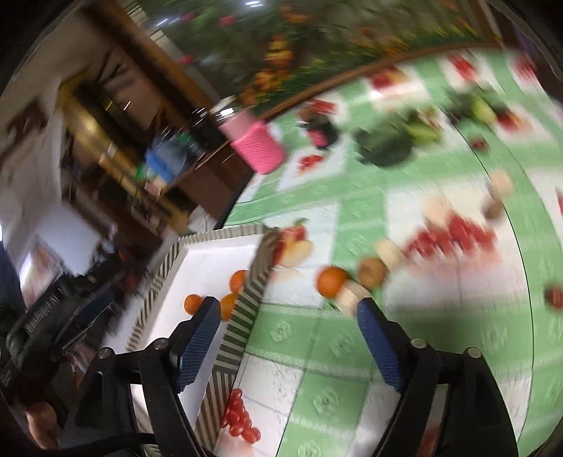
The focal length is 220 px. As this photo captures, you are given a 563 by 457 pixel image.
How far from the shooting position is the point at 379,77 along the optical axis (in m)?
0.335

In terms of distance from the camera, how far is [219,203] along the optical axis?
5.270 feet

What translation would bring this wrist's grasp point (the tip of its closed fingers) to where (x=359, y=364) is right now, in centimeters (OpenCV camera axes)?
(5.5, 5.9, 1.3)

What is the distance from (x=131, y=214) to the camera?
9.999 feet

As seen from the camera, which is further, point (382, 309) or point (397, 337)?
point (382, 309)

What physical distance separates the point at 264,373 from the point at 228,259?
18.2 centimetres

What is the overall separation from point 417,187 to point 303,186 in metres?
0.183

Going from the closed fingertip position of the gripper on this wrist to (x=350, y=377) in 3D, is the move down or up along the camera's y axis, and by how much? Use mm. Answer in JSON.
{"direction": "down", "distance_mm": 68}

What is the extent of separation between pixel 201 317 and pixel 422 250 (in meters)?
0.180

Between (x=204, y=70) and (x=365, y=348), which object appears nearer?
(x=365, y=348)

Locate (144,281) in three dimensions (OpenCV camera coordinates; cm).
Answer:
(-220.1, 61.6, 277.7)

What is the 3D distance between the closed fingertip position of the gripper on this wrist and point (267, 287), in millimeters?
126

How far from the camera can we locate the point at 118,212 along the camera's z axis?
2.789 meters

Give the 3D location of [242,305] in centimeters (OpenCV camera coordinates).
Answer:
(-4.6, 6.6, 21.5)

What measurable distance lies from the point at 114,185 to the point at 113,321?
2437 millimetres

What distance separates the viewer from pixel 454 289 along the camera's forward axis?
130mm

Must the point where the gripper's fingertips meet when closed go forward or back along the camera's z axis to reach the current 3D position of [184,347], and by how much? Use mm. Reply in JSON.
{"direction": "back", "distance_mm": 55}

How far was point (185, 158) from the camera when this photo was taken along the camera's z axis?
136.7 centimetres

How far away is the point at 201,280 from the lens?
320 millimetres

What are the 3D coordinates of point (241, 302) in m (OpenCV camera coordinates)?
(-0.047, 0.062, 0.215)

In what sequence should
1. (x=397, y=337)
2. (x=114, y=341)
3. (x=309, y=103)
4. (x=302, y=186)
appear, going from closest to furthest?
(x=397, y=337), (x=302, y=186), (x=309, y=103), (x=114, y=341)

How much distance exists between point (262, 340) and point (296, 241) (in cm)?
12.6

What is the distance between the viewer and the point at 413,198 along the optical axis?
0.204 meters

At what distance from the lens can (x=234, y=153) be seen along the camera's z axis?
4.418 ft

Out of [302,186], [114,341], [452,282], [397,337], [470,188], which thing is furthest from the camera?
[114,341]

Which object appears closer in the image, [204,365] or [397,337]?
[397,337]

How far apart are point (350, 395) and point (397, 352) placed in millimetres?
94
